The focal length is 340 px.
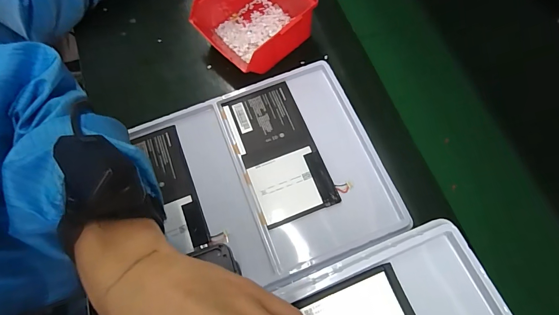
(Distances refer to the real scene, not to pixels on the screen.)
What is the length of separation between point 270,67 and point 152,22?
0.688 ft

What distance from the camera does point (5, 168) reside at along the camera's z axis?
0.241 metres

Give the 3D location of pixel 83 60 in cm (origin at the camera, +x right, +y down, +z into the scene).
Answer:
(-28.8, -14.2, 49.3)

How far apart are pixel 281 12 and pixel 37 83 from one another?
1.111 ft

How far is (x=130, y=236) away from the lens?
0.219 meters

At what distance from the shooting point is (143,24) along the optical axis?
515 mm

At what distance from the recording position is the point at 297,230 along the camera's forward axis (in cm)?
38.6

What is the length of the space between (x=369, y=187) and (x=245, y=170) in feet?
0.487

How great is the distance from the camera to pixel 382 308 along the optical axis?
40.2 cm

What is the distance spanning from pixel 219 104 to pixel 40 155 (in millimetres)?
227

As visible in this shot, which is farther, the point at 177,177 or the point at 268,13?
the point at 268,13

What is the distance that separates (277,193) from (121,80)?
0.281 m

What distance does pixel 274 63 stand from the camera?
462 mm

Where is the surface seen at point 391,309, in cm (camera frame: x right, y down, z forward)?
(13.5, 18.3, 40.3)

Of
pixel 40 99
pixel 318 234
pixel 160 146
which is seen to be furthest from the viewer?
pixel 160 146

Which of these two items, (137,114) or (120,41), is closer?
(137,114)

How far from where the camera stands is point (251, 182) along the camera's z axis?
0.404m

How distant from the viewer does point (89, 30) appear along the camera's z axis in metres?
0.515

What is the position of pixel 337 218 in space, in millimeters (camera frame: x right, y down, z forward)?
(67, 71, 387)

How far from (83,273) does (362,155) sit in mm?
307

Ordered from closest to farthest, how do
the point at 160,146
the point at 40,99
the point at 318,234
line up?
the point at 40,99
the point at 318,234
the point at 160,146

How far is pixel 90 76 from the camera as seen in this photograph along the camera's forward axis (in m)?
0.477

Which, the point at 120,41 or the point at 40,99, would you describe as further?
the point at 120,41
